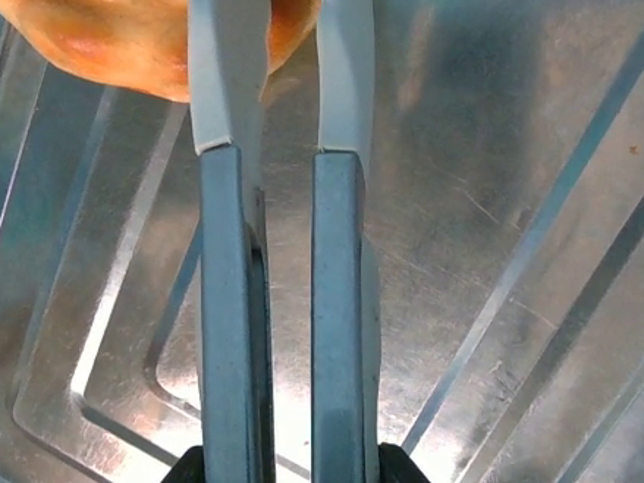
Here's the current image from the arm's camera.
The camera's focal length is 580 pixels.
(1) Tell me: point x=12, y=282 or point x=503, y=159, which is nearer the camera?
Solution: Closer: point x=503, y=159
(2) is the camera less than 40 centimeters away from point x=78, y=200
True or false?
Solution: True.
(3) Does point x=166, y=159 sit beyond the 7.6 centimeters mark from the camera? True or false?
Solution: True.
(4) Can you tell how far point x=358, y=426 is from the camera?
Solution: About 8.0 centimeters.
